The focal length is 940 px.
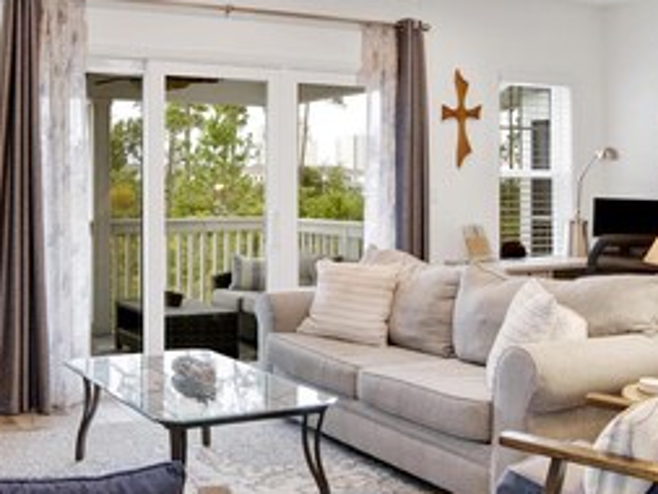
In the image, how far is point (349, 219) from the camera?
6456 mm

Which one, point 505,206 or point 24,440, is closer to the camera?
point 24,440

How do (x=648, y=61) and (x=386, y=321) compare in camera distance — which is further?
(x=648, y=61)

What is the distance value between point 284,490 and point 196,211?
7.89 feet

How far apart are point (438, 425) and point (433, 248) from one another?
3101 mm

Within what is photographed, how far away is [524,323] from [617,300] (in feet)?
1.50

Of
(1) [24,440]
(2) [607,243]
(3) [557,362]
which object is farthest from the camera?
(2) [607,243]

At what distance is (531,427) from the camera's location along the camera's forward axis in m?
3.39

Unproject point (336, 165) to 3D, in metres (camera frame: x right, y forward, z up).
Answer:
(0.04, 6.36, 0.56)

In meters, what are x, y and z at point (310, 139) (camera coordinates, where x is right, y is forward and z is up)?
(-0.13, 6.24, 0.72)

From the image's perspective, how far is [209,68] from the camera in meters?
5.77

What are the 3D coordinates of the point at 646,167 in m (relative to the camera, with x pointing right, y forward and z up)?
(2.36, 7.26, 0.61)

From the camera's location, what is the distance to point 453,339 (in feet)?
14.4

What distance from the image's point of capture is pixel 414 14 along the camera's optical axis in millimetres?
6539

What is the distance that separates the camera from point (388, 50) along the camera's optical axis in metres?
6.33

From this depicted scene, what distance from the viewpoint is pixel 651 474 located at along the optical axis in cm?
237

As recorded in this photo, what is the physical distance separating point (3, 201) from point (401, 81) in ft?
9.14

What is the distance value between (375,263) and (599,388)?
172cm

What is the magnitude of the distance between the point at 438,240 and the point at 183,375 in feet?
10.7

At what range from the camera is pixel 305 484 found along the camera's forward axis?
12.8ft

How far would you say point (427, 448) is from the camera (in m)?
3.80

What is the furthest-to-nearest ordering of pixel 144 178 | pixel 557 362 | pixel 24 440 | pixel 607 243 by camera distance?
1. pixel 607 243
2. pixel 144 178
3. pixel 24 440
4. pixel 557 362

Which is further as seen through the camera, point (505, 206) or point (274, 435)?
point (505, 206)
